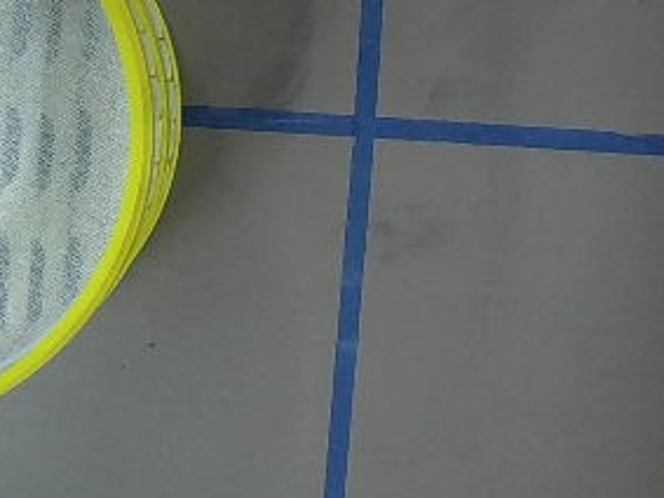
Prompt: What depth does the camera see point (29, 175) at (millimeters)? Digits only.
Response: 407

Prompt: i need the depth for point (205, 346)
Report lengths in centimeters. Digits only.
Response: 51.4

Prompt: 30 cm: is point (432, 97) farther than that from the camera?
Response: yes

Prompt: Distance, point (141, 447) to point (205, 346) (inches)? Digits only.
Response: 2.3

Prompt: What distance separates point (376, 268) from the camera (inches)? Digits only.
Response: 20.2

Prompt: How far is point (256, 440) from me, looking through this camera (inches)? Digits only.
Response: 20.6

